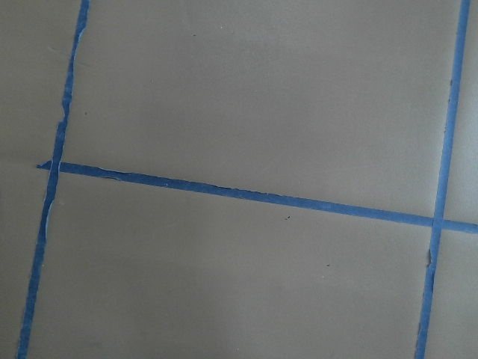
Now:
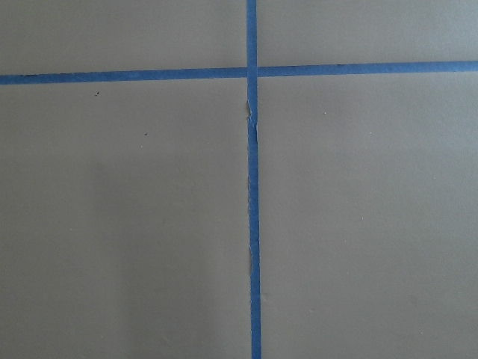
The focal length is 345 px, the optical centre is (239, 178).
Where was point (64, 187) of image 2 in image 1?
[237, 305]
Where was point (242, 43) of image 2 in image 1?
[432, 195]
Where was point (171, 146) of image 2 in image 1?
[351, 282]
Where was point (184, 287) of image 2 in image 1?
out of view
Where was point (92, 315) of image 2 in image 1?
out of view
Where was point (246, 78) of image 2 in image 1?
[431, 228]
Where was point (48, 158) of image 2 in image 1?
[226, 273]
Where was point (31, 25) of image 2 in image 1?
[234, 139]
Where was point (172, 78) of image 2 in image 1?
[362, 215]
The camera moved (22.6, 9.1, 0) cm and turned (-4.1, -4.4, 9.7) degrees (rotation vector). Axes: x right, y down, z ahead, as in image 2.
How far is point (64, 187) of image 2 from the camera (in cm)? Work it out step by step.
Same point in image 1: (237, 305)
Lens distortion: small
Corrected for the turn = (237, 305) rotated by (4.1, 4.4, -9.7) degrees = (282, 275)
Shift in x = 282 - 64 = 218 px
Pixels from centre = 282 - 239 = 43 px
Depth = (focal length × move right - pixels from centre × move ahead) / shift = (345 × 22.6 - 43 × 0) / 218 = (7797 - 0) / 218 = 7797 / 218 = 35.8 cm
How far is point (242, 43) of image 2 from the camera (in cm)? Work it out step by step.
Same point in image 1: (432, 195)
Lens distortion: small
Corrected for the turn = (432, 195) rotated by (4.1, 4.4, -9.7) degrees = (467, 134)
Shift in x = 467 - 242 = 225 px
Pixels from centre = 467 - 239 = 228 px
Depth = (focal length × move right - pixels from centre × move ahead) / shift = (345 × 22.6 - 228 × 0) / 225 = (7797 - 0) / 225 = 7797 / 225 = 34.7 cm
